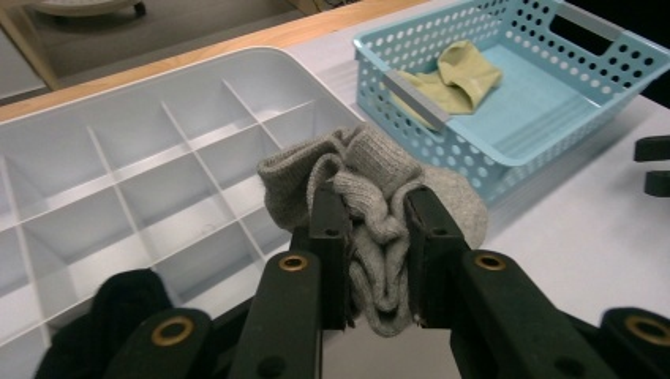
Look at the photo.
The additional distance from the camera to the white divided tray at (158, 135), beyond the dark sock at (119, 303), is 5.4 inches.
The range from the camera to the surface at (478, 169) is 11.5 inches.
The surface at (389, 119) lies at roughly 14.4 inches from the camera.
